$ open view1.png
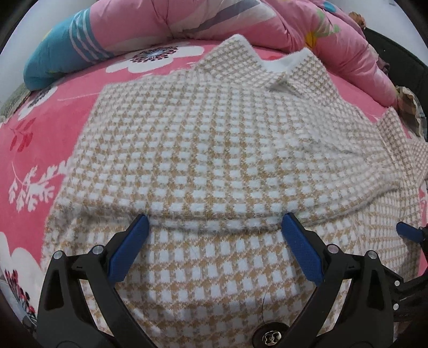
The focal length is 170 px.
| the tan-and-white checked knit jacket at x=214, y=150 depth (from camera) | 13 cm |
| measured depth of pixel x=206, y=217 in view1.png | 10 cm |
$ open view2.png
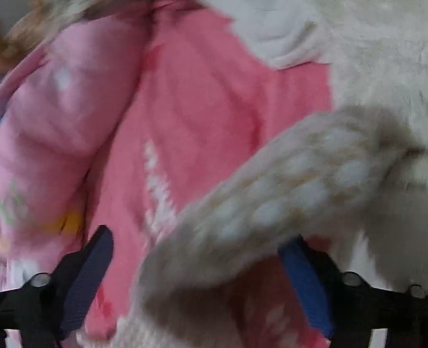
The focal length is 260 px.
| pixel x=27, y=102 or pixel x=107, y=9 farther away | pixel x=27, y=102 |
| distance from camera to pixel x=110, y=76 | 35 cm |
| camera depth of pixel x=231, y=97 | 24 cm |
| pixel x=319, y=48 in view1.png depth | 33 cm |
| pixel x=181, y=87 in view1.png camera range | 17 cm |
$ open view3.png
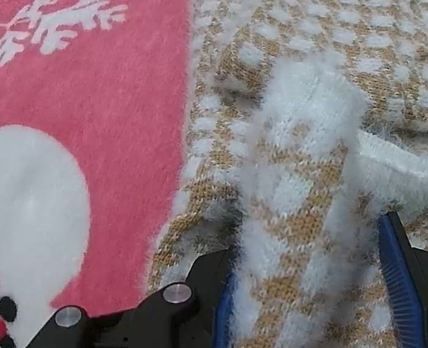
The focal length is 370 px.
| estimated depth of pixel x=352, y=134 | 10 cm |
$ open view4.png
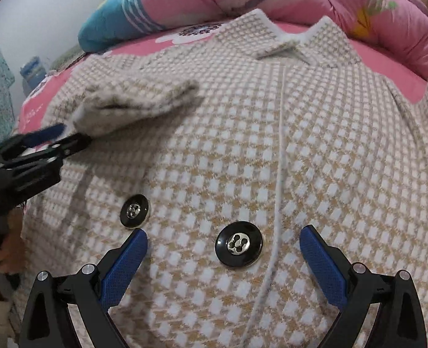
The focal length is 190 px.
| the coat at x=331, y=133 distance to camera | 12 cm |
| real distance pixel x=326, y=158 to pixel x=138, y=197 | 14 cm |
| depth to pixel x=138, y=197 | 13 cm |
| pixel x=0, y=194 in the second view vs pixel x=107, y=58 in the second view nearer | pixel x=107, y=58 in the second view |
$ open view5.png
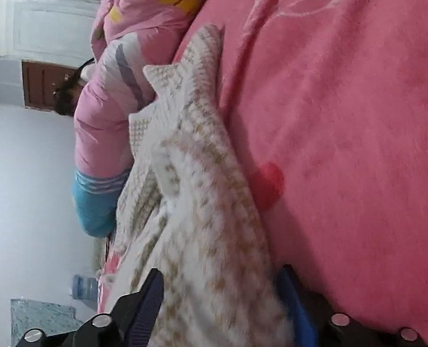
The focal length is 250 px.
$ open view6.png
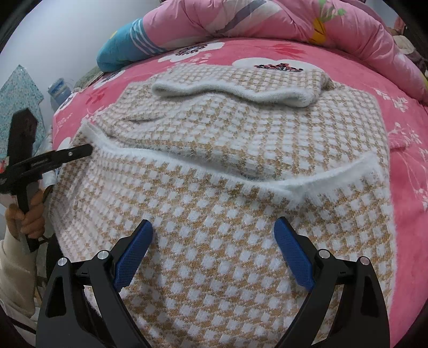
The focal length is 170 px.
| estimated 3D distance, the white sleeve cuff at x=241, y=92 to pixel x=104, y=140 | 19 cm |
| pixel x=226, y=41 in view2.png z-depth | 23 cm |
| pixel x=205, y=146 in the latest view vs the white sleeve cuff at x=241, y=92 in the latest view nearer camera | pixel x=205, y=146 in the latest view |
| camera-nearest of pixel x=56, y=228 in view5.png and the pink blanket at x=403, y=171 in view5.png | the pink blanket at x=403, y=171 in view5.png |
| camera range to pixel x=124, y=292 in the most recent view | 9 cm |
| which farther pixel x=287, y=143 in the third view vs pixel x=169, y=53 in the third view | pixel x=169, y=53 in the third view |
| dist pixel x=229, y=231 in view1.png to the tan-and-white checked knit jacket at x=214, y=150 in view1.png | 6 cm |
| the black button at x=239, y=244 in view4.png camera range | 9 cm |
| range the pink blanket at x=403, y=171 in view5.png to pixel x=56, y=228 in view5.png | 272 cm |
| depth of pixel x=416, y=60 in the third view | 11 cm |
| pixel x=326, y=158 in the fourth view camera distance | 12 cm |
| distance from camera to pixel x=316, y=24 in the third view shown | 13 cm |
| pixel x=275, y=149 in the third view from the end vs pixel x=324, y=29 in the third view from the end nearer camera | pixel x=275, y=149 in the third view from the end |
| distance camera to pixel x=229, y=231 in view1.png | 10 cm |
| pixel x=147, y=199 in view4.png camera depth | 12 cm |
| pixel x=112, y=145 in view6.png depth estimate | 19 cm |
